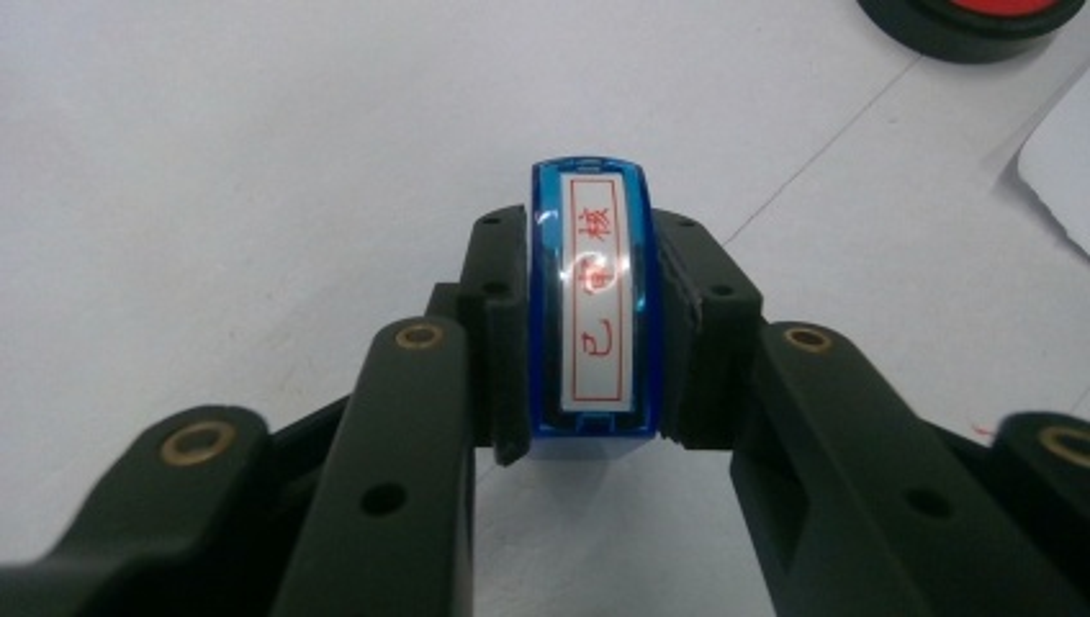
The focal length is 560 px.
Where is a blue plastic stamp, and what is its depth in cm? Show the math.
Position in the image: (595, 322)
Endpoints: (595, 158), (595, 435)
Apparent size = 435 - 158 = 277 px
Physical size ≈ 5.2 cm
Distance from the camera = focal length * physical size / apparent size = 560 * 5.2 / 277 = 10.5 cm
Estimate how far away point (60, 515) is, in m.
0.124
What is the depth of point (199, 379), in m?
0.133
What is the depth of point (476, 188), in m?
0.150
